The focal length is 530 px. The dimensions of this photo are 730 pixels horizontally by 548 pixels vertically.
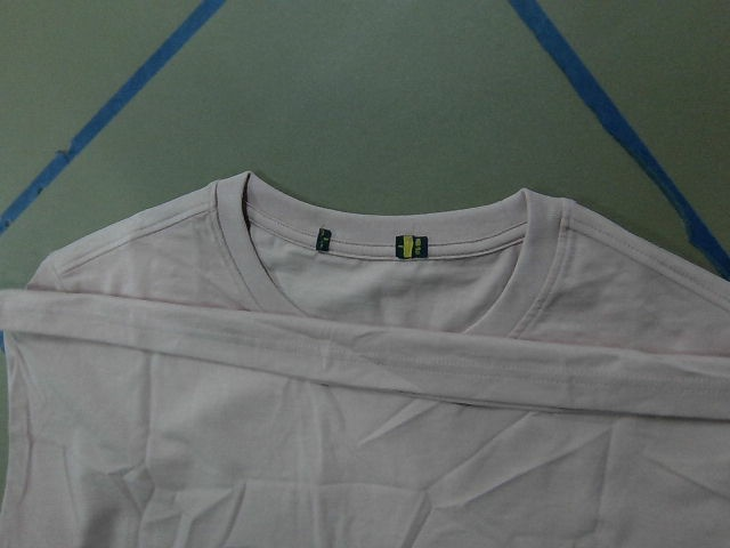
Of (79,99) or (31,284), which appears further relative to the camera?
(31,284)

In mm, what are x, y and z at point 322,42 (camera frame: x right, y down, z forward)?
(-24, -125, 288)

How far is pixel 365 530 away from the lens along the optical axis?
0.311 m

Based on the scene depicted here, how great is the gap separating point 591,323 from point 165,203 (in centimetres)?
25.3

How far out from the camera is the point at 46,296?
0.352m

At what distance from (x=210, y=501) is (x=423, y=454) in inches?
5.71

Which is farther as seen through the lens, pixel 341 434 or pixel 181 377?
pixel 181 377

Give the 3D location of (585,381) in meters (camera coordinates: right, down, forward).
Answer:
(0.113, 0.056, 0.271)

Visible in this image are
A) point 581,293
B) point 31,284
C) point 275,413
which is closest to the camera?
point 581,293

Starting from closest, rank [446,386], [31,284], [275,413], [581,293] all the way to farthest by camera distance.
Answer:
[581,293], [446,386], [275,413], [31,284]

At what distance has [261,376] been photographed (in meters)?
0.318

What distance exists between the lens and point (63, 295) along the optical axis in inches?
13.68

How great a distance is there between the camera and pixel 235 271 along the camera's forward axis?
0.316 m

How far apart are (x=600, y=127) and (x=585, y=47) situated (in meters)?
0.039

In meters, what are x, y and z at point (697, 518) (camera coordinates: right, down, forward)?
(0.166, 0.124, 0.264)

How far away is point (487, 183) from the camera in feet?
0.898

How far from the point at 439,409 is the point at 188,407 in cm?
15.9

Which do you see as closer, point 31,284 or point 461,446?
point 461,446

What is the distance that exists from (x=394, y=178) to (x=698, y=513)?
9.07 inches

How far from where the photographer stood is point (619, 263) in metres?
0.262

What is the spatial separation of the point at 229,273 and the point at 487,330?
154 mm

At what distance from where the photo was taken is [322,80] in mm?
290

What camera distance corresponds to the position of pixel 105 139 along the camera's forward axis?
33.0cm
